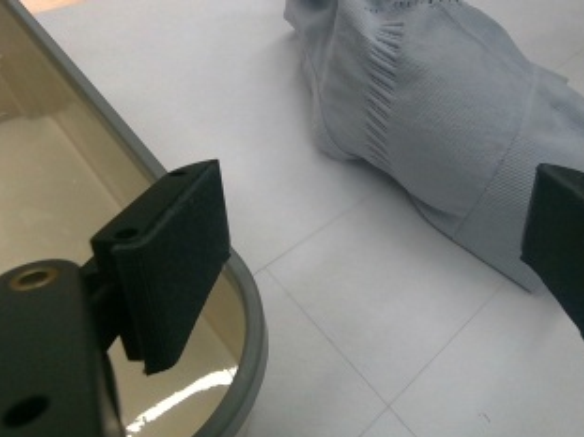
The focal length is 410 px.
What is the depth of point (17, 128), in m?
0.247
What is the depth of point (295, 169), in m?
0.257
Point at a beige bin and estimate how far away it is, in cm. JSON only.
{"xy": [51, 164], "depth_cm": 23.5}
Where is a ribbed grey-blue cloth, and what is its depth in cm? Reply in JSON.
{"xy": [438, 107], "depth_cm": 19.6}
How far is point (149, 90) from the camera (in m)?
0.284
